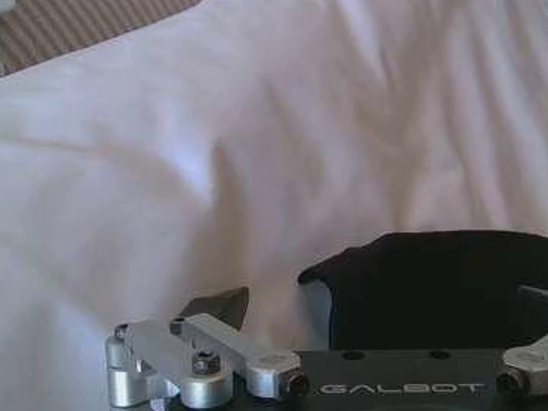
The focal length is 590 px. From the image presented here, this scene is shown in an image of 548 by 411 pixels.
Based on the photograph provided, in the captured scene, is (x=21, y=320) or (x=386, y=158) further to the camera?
(x=386, y=158)

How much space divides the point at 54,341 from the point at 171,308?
0.118 ft

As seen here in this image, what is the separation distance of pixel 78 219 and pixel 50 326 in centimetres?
3.5

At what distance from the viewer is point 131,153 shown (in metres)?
0.216

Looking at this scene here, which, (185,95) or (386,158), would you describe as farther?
(386,158)

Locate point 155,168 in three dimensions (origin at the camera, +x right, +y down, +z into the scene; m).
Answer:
(-0.041, -0.013, 0.216)

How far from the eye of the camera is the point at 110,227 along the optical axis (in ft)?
0.646

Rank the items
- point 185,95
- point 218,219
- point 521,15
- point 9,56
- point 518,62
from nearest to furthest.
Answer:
1. point 218,219
2. point 185,95
3. point 9,56
4. point 518,62
5. point 521,15

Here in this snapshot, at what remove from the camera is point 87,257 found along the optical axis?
7.44 inches

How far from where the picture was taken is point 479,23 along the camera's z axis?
0.463m

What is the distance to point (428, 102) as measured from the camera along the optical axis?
362 millimetres

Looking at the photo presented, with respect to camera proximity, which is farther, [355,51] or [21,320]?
[355,51]

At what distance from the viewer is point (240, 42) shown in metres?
0.279

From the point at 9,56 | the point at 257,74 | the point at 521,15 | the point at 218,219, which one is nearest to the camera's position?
the point at 218,219

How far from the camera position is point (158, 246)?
0.202 m

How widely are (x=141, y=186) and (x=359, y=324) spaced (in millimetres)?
95

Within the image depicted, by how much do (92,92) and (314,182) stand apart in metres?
0.096

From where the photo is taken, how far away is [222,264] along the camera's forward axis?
214 millimetres

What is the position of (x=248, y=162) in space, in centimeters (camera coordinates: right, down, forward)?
(-1.0, -1.7, 23.8)

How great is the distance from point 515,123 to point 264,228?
0.902 feet

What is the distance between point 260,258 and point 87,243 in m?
0.063

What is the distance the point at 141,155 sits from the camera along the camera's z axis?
0.713ft

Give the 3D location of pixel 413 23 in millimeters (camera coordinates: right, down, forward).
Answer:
(94, -123, 384)
